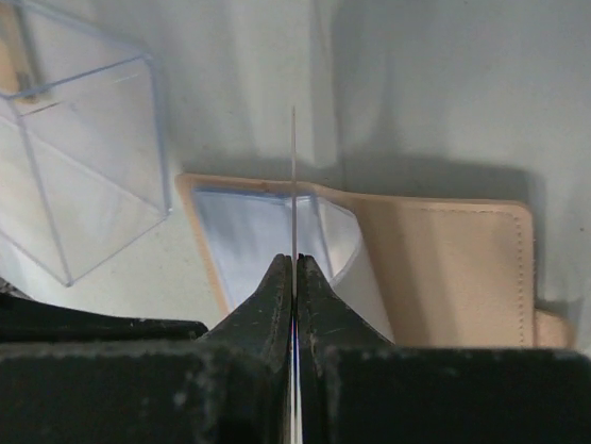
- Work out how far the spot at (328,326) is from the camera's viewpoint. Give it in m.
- 0.089m.
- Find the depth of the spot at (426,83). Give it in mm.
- 131mm.
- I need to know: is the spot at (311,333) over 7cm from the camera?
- Yes.
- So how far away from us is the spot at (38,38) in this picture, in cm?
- 23.6cm.
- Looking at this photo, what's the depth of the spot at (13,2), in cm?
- 23.3cm.
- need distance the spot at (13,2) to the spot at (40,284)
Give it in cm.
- 30.1cm.
